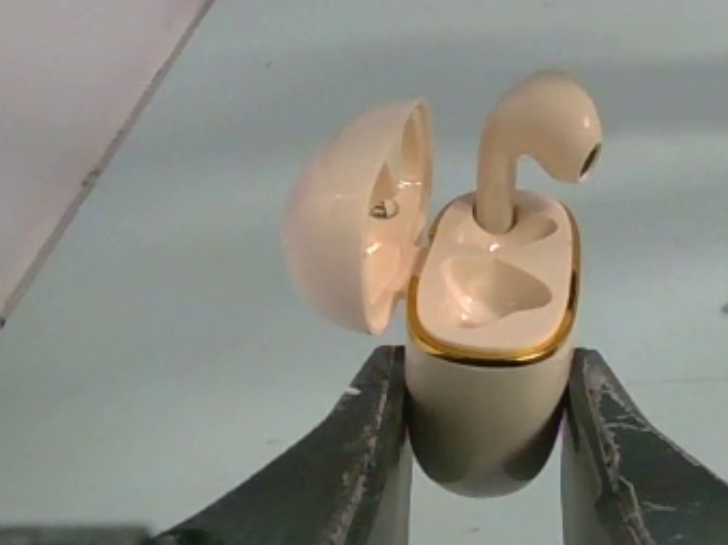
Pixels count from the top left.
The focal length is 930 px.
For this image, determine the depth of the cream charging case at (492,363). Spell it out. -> One hundred fifteen millimetres
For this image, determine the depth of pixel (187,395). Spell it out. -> Five hundred forty-four millimetres
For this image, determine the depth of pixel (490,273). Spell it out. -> One hundred thirty-one millimetres
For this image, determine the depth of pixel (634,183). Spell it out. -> Five hundred nineteen millimetres
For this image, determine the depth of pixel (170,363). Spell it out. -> Five hundred sixty-eight millimetres
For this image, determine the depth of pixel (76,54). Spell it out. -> Seven hundred forty-nine millimetres
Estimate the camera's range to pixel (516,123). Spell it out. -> One hundred forty millimetres
